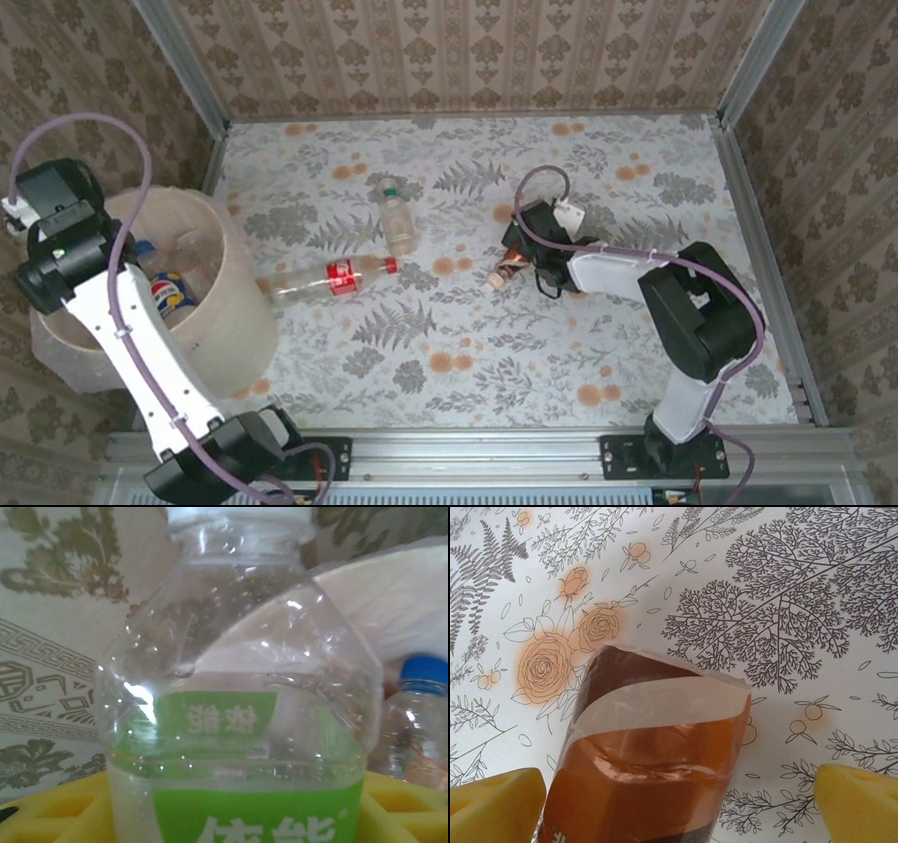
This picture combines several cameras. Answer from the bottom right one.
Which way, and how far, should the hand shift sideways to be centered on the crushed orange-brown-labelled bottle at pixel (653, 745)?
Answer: left: 0.7 cm
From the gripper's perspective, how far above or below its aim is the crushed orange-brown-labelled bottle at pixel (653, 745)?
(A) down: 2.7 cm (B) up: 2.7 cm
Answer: (B)
